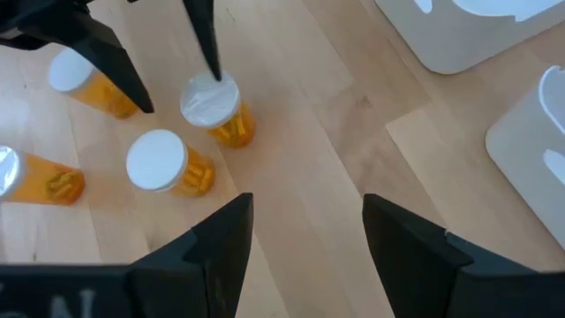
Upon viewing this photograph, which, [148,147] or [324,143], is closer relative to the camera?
[148,147]

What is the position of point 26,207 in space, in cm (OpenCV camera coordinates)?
(-27.0, 5.0, 29.9)

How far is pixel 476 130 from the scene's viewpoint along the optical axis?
0.785ft

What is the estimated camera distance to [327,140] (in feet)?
0.856

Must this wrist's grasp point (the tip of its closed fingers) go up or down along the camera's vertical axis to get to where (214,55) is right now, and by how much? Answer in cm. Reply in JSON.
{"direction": "up", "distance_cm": 8.9}

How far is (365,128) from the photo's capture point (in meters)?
0.258

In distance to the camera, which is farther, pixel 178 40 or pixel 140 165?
pixel 178 40

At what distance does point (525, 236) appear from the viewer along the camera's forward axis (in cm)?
21.0

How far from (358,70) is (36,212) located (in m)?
0.359

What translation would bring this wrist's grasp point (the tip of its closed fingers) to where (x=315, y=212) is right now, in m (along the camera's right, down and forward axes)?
(0.017, 0.026, 0.134)

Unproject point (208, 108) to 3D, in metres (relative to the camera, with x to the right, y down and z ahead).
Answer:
(-0.054, -0.037, 0.209)

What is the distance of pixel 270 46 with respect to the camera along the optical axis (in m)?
0.304

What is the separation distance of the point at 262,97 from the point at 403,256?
0.767 feet

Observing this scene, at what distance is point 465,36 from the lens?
20.1 centimetres

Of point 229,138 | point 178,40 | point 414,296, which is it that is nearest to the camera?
point 414,296

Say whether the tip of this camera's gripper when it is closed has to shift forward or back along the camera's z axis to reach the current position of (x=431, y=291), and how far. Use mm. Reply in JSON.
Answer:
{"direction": "back", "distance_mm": 43}

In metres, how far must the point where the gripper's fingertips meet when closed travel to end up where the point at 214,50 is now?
0.135

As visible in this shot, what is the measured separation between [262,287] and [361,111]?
175 millimetres

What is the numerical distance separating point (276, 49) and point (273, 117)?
0.079 m

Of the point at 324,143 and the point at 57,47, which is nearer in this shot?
the point at 324,143

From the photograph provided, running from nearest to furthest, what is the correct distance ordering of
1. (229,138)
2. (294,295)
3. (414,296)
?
(414,296), (294,295), (229,138)

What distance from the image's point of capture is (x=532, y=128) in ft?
0.564

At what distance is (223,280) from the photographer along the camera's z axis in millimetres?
71

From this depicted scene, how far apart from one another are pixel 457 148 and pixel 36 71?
483 millimetres

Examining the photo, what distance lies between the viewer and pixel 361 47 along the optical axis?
284 millimetres

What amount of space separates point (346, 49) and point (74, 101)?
1.028ft

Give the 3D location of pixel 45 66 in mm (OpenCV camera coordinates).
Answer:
(-299, -117, 358)
